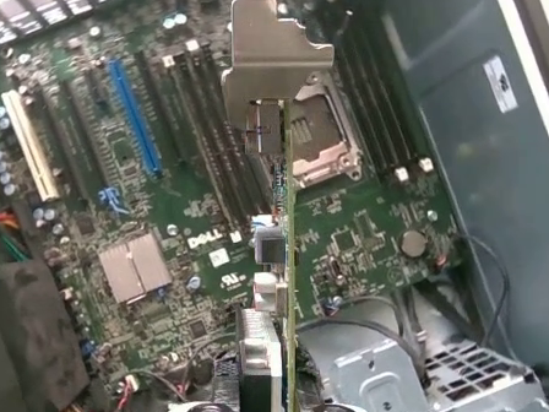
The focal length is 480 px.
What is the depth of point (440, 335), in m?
0.40
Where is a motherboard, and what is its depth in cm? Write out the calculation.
Pixel: (147, 198)
Endpoints: (35, 225), (403, 88)
Span in pixels = sqrt((403 - 35)^2 + (225 - 88)^2) = 393 px
Actual span: about 30.3 cm
Distance from the camera = focal length * actual span / span in pixels = 480 * 30.3 / 393 = 37.0 cm
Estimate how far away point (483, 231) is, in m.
0.35
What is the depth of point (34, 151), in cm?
36.0
